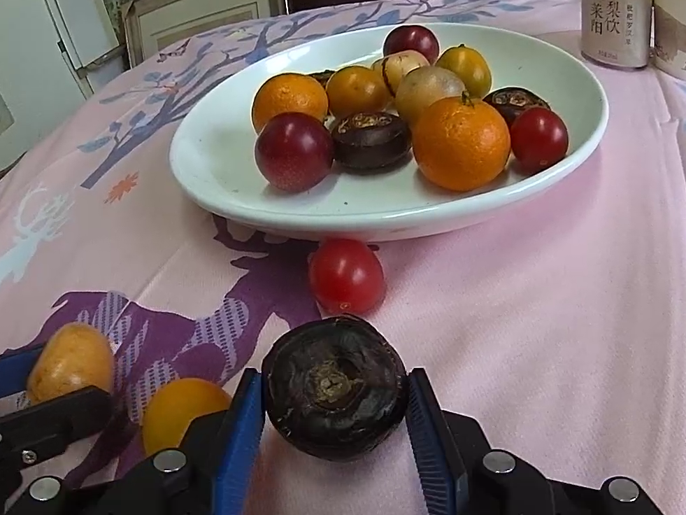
Horizontal move in the image needed to bring the orange at (459, 140) to the dark fruit at (335, 383): left.
Toward the dark fruit at (335, 383), the orange at (459, 140) must move in the image in this vertical direction: down.
Since the paper cup won't move, the dark fruit at (335, 383) must go to the right in the image to meet it.
Toward the orange at (459, 140), the paper cup must move in the image in this vertical direction: down.
versus the paper cup, the dark fruit at (335, 383) in camera depth: closer
versus the orange at (459, 140), the dark fruit at (335, 383) in camera depth: closer
